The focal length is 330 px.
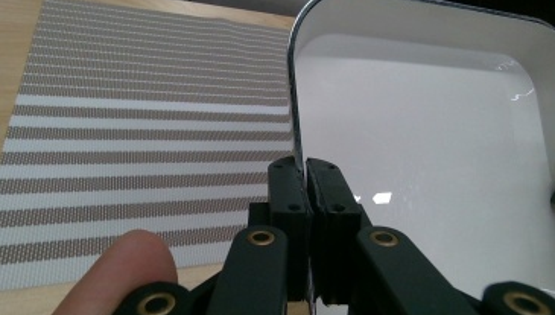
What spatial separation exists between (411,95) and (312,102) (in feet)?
0.19

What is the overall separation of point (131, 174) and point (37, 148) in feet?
0.21

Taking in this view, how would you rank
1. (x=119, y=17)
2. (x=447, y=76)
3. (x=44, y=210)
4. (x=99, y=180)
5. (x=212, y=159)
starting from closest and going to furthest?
(x=447, y=76) → (x=44, y=210) → (x=99, y=180) → (x=212, y=159) → (x=119, y=17)

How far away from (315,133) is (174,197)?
0.466ft

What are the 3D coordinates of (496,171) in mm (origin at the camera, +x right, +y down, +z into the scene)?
(104, 7, 158)

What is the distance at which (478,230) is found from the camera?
0.465ft

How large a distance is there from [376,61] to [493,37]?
65 mm

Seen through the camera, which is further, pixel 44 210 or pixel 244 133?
pixel 244 133

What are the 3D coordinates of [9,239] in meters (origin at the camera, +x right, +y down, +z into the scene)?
(-0.153, 0.047, 0.183)

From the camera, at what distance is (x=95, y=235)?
0.653 ft

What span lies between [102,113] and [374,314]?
0.26m

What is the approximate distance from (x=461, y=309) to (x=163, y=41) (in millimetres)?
357

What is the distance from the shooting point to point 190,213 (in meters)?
0.23

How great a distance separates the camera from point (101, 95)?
272 mm

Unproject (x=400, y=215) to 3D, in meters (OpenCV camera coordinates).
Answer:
(0.049, 0.023, 0.132)

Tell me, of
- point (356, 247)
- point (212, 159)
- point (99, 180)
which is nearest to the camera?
point (356, 247)

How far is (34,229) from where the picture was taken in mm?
190

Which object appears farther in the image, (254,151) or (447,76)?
(254,151)

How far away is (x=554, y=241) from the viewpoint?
148mm

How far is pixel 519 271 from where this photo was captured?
139 mm

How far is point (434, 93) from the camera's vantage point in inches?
6.50

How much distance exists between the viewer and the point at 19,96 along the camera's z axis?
245 mm

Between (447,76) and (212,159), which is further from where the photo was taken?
(212,159)
